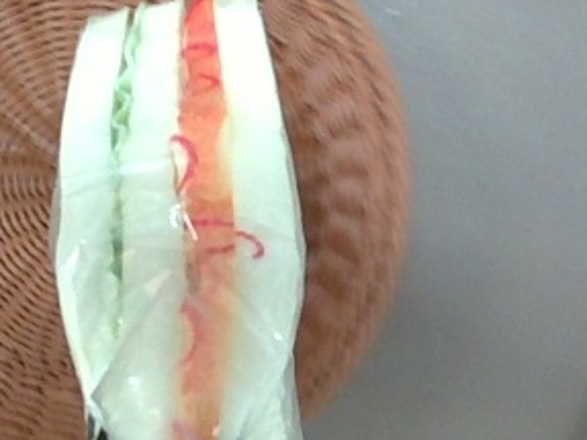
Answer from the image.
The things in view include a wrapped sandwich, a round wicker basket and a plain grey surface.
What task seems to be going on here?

Handling a packaged food item

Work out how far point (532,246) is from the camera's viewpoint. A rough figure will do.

0.41 m

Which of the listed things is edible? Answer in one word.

Sandwich

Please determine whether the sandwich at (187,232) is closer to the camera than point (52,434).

Yep

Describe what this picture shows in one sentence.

A sandwich in clear plastic wrap, with green and orange-red fillings between white bread, is seen above a round brown wicker basket on a plain grey surface.

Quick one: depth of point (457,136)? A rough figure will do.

0.40 m

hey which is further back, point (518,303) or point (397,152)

Point (518,303)

